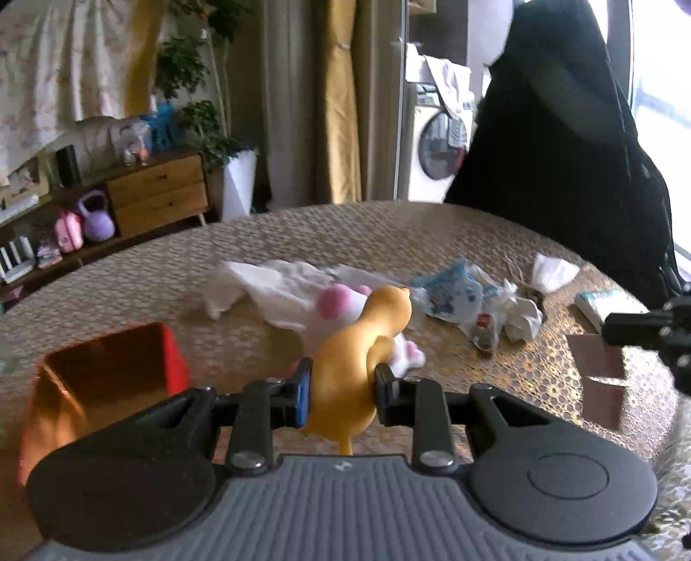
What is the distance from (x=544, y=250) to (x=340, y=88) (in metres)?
1.310

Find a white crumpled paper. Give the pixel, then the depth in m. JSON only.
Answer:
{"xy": [552, 269], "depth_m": 0.466}

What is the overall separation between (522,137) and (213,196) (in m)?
1.541

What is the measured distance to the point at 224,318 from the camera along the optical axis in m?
0.408

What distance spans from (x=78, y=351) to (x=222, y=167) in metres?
1.436

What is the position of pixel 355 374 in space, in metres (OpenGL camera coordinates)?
(0.005, -0.036, -0.129)

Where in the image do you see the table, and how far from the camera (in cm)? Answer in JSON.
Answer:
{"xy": [388, 228], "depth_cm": 62.1}

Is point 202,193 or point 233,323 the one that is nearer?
point 233,323

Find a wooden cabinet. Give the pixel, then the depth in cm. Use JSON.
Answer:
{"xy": [159, 194], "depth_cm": 137.8}

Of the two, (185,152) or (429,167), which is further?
(429,167)

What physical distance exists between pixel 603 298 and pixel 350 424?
0.506 meters

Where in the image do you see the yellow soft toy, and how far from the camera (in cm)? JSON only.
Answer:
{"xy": [358, 358], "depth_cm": 13.6}

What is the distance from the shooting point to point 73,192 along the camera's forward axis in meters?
1.137

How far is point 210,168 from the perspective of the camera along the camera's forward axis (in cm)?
146.8

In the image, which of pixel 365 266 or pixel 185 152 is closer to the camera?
pixel 365 266

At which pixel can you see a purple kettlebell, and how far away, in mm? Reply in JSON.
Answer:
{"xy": [97, 215], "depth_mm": 1225}

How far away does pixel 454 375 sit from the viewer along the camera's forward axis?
33.0cm

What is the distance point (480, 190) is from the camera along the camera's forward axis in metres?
0.805

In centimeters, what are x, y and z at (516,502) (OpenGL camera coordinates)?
(3.2, -4.0, -4.3)

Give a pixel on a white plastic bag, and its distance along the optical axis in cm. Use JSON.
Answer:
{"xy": [268, 284], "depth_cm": 41.5}

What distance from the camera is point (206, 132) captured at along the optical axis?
1.484 meters

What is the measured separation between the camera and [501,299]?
38.0 centimetres

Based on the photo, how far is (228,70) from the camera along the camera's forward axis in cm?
137.9
